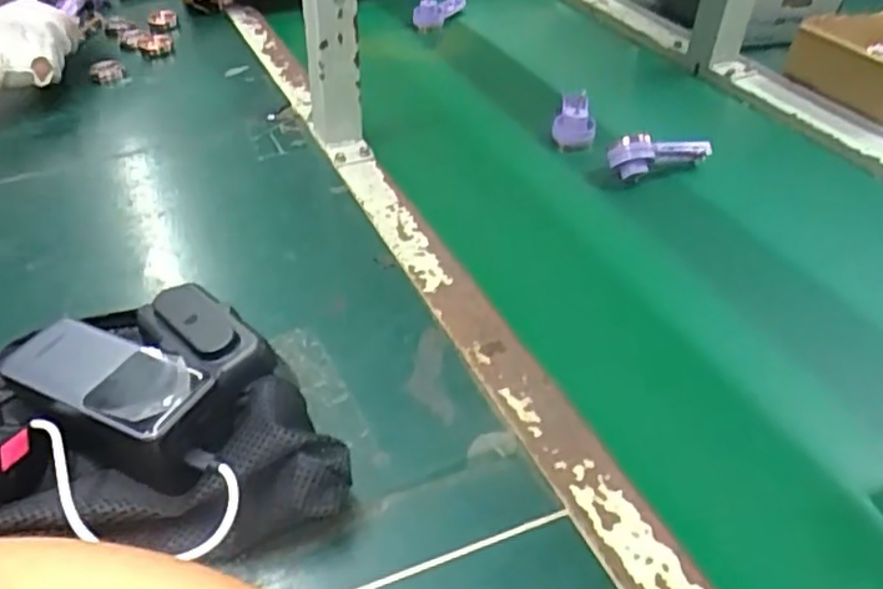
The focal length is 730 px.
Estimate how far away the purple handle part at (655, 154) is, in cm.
67.0
